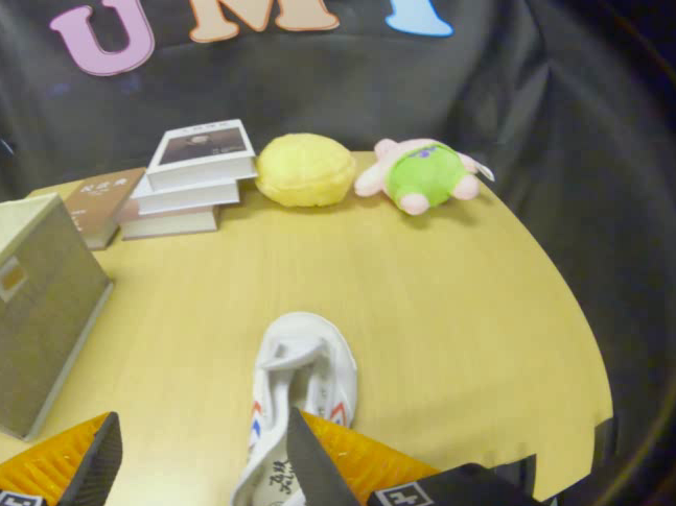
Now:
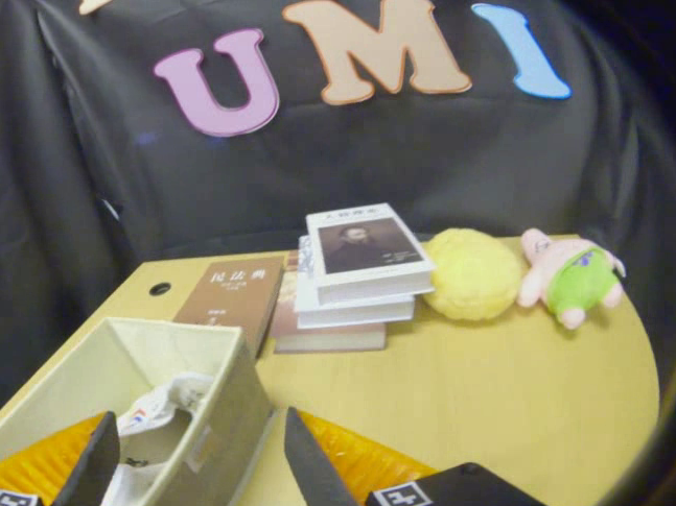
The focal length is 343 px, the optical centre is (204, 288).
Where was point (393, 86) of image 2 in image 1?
[258, 25]
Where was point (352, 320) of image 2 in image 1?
[183, 204]
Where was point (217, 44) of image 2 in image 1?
[105, 0]
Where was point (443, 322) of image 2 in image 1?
[278, 209]
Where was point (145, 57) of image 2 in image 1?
[44, 15]
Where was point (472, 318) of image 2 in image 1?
[305, 204]
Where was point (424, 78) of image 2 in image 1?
[289, 18]
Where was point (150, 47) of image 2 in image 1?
[49, 7]
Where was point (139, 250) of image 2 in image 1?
[31, 180]
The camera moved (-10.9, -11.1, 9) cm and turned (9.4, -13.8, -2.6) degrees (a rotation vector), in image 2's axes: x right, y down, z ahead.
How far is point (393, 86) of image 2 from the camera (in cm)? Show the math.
In image 1: (258, 25)
Lens distortion: too large to triangulate
Depth by eye ~ 56.7 cm
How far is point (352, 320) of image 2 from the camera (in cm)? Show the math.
In image 1: (183, 204)
Lens distortion: too large to triangulate
Depth by eye ~ 45.4 cm
